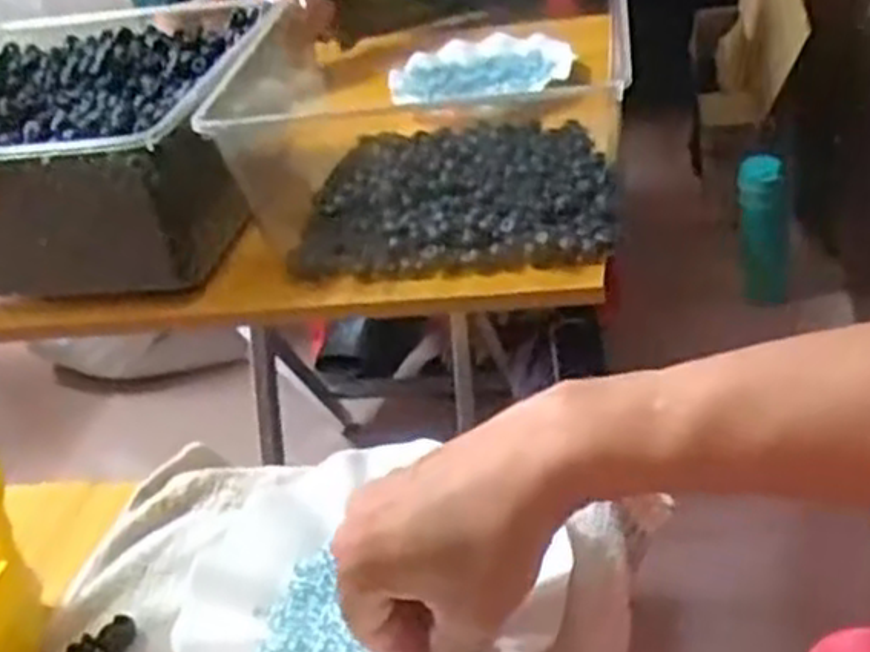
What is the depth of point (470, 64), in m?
1.070
